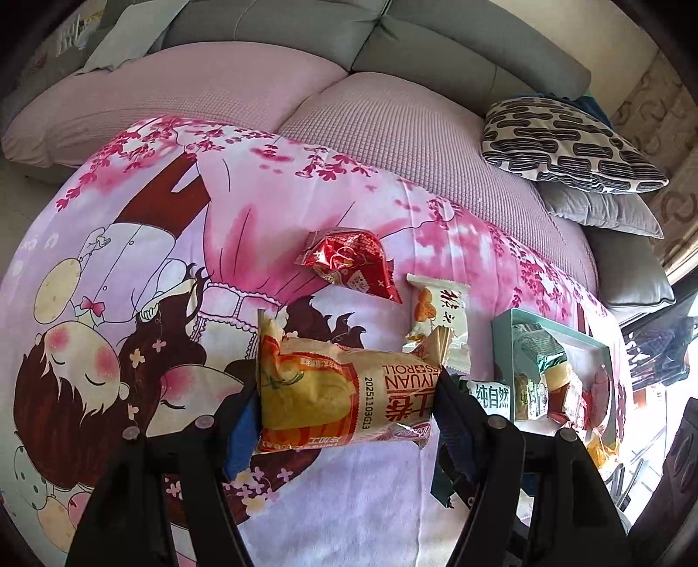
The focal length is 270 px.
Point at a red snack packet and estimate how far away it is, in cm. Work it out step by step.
Pixel: (345, 257)
Edge pixels: (346, 287), (363, 229)
Apparent size = sqrt((363 - 346)^2 + (287 - 229)^2) = 60 px
Real size ≈ 4.7 cm
Distance = focal length * real size / apparent size = 270 * 4.7 / 60 = 21.1 cm
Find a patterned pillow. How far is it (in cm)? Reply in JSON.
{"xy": [536, 138], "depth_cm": 34.8}
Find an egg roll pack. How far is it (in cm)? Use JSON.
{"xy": [323, 394], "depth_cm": 9.0}
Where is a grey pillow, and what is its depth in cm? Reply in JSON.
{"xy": [561, 199], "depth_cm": 38.7}
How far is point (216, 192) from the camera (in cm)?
21.8
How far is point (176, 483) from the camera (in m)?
0.122
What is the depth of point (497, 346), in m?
0.237
